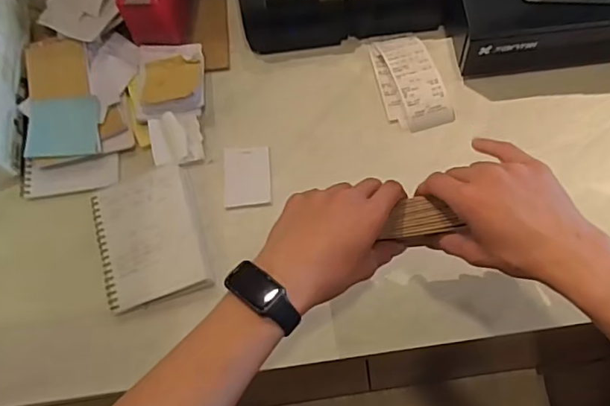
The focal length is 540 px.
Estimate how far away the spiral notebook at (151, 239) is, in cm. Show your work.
Edges: (135, 177), (162, 298)
True span ≈ 13.7 cm
Apparent span = √((162 - 135)² + (298 - 177)²) = 124 px
Depth = focal length × true span / apparent span = 540 × 13.7 / 124 = 59.7 cm
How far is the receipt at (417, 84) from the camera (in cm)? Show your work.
Edges: (396, 38), (425, 129)
True span ≈ 12.0 cm
Apparent span = √((425 - 396)² + (129 - 38)²) = 96 px
Depth = focal length × true span / apparent span = 540 × 12.0 / 96 = 67.5 cm
